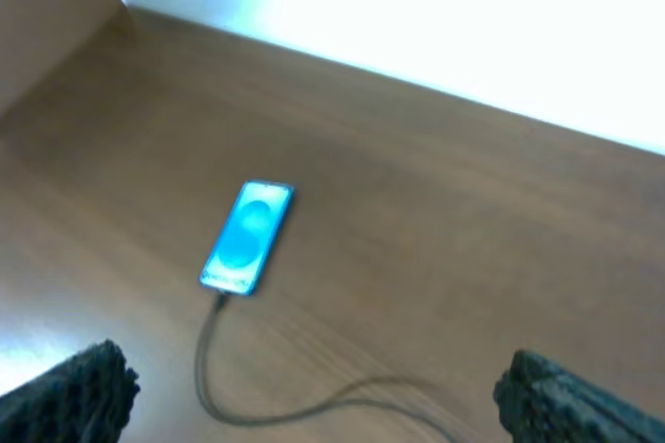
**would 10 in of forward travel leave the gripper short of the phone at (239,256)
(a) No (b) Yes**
b

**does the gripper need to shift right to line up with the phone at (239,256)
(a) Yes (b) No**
b

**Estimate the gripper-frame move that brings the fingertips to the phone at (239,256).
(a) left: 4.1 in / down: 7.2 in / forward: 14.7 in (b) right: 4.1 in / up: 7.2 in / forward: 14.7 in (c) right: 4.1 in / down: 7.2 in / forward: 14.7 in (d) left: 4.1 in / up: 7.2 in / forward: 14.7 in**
a

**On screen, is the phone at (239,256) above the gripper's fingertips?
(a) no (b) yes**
b

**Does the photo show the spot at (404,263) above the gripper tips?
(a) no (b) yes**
b

